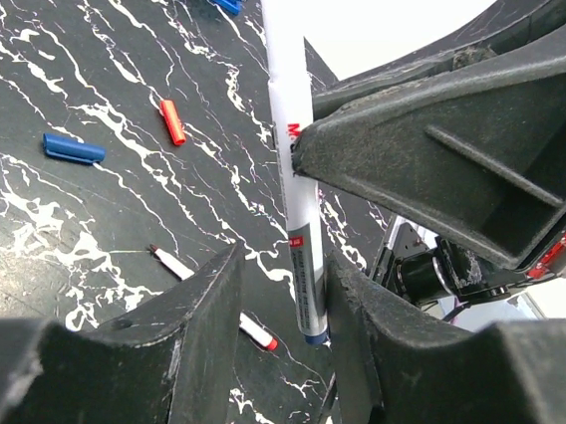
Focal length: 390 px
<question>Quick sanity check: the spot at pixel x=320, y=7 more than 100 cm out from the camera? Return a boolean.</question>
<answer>false</answer>
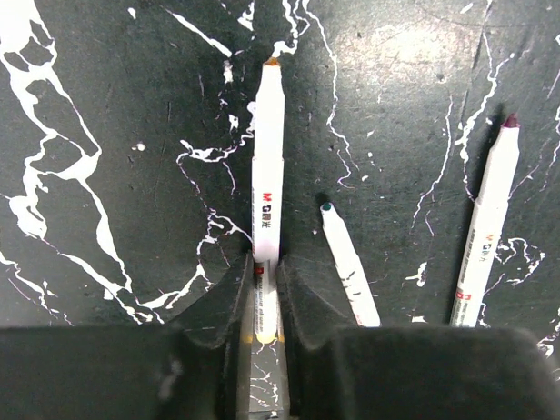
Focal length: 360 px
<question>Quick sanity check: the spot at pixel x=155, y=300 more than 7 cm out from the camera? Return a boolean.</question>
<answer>true</answer>
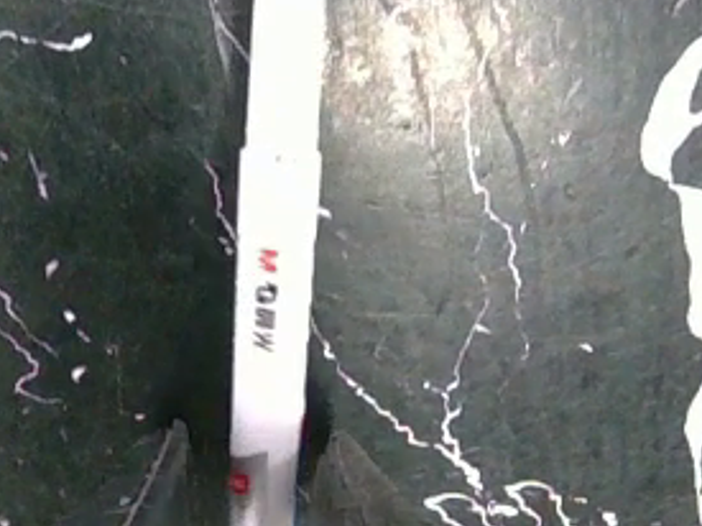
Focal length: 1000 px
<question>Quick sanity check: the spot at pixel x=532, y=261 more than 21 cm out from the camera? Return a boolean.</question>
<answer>false</answer>
